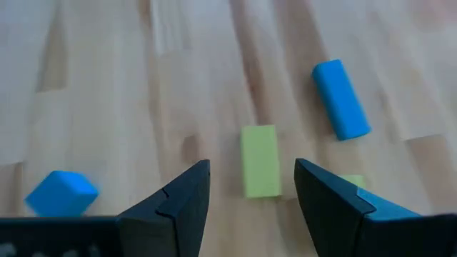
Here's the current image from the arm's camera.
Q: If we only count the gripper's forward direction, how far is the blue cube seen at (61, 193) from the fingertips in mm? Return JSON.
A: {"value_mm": 52}
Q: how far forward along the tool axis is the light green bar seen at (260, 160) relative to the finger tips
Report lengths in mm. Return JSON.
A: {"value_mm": 79}
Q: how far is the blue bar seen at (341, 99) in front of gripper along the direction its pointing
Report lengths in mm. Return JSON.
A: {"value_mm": 108}
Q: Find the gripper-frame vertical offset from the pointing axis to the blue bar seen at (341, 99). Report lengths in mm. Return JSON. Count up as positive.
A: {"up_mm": 8}
